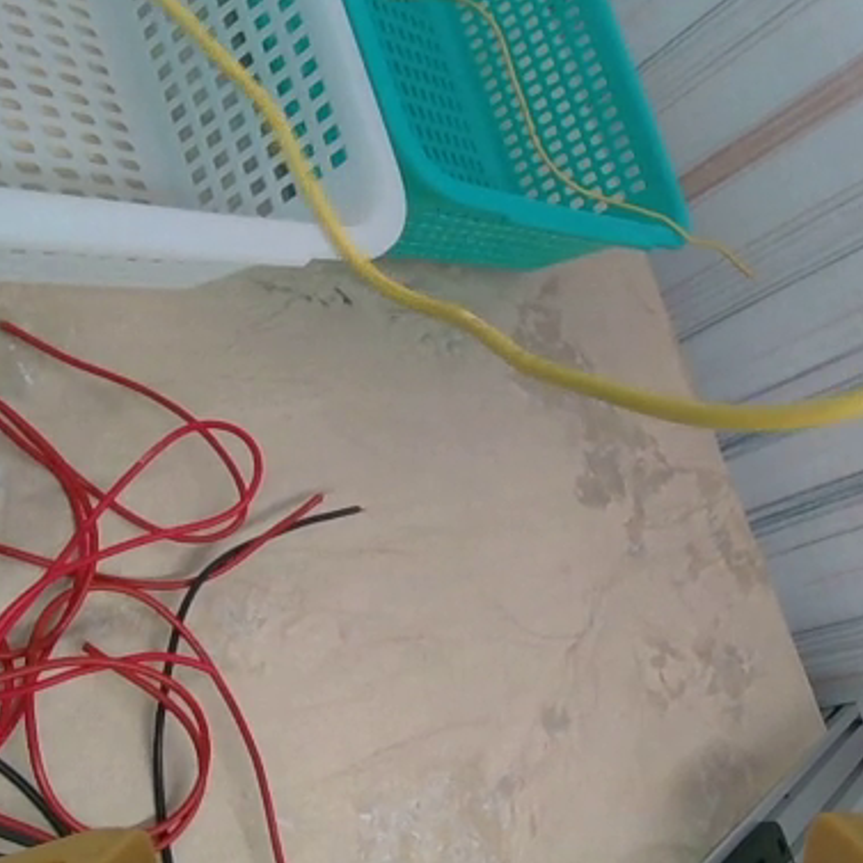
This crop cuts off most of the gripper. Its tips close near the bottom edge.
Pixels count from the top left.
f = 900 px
What's the camera's distance to the teal basket at (486, 207)?

40.2 centimetres

Across and up/down, how far is the teal basket at (486, 207) from where the TCP is pointing?

0.6 centimetres right / 2.7 centimetres up

Where is the white basket at (33, 136) relative to my fingertips, in my own frame?

18.0 centimetres left / 5.9 centimetres up / 32.6 centimetres forward

